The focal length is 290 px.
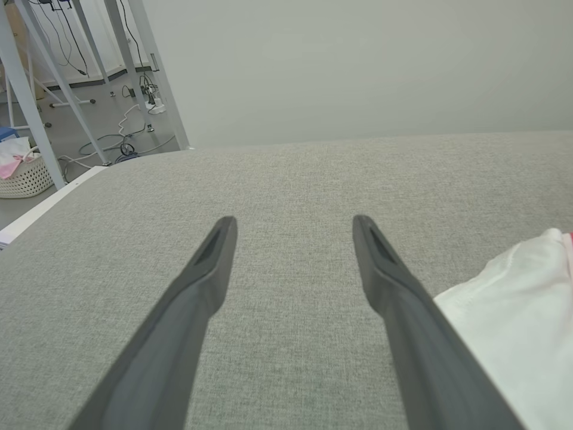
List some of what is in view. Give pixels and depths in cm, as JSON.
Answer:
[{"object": "pale wall", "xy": [378, 59], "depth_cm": 53.1}, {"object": "woven basket", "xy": [15, 180], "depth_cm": 106.1}]

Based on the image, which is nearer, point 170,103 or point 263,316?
point 263,316

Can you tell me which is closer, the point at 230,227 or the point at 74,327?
the point at 230,227

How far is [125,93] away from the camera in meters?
2.22

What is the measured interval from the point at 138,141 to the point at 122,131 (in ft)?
0.73

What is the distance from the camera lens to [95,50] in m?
2.05

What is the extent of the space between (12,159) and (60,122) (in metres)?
1.12

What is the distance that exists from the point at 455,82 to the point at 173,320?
65.2cm

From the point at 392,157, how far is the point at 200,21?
45.3 cm

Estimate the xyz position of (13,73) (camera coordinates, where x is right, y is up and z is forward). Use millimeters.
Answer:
(-783, 406, 770)

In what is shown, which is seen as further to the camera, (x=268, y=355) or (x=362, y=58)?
(x=362, y=58)

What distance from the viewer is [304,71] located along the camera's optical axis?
1.836 ft

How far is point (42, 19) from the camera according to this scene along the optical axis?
193.5 centimetres

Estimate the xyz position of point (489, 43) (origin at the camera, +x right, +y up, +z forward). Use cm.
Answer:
(35.7, 30.2, 49.2)

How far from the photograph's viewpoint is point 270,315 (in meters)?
0.19

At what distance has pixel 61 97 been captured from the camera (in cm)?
233.5

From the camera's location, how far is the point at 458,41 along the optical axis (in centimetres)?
49.6

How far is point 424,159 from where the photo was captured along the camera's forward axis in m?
0.32
